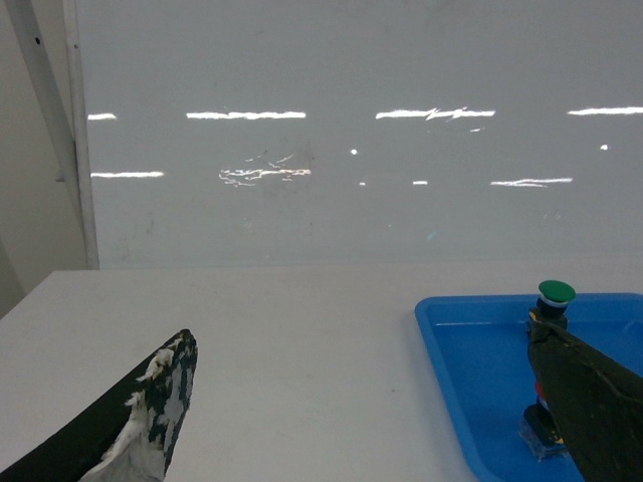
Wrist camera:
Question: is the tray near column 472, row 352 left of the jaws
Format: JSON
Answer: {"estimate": false}

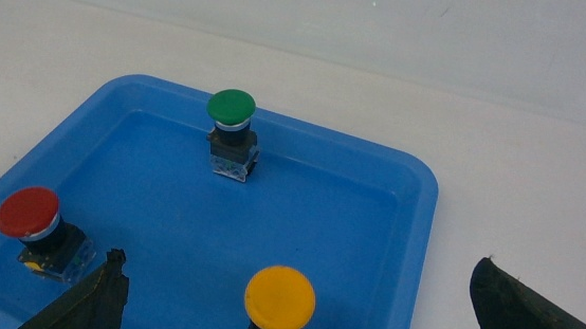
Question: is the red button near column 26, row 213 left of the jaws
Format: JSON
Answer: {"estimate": true}

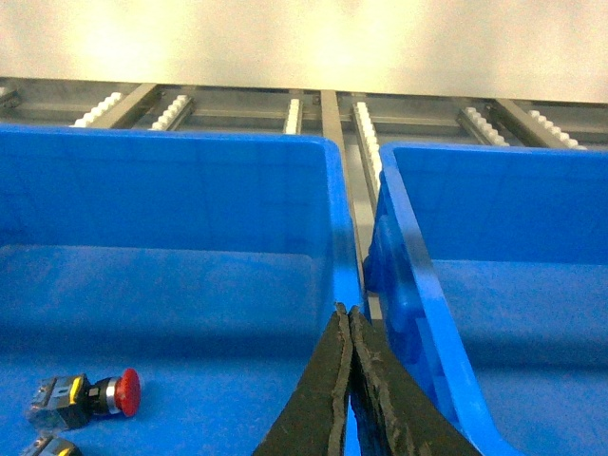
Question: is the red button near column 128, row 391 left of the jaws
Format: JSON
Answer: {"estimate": true}

